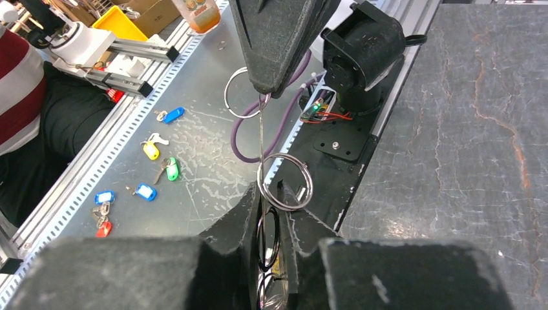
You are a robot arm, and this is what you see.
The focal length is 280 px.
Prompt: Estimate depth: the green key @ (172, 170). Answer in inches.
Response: The depth is 19.2 inches.

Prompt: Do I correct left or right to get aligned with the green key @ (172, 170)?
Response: Left.

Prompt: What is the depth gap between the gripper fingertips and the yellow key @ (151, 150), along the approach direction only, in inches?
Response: Estimated 10.3 inches.

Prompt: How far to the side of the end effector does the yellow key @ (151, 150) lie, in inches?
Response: That's 9.0 inches to the left.

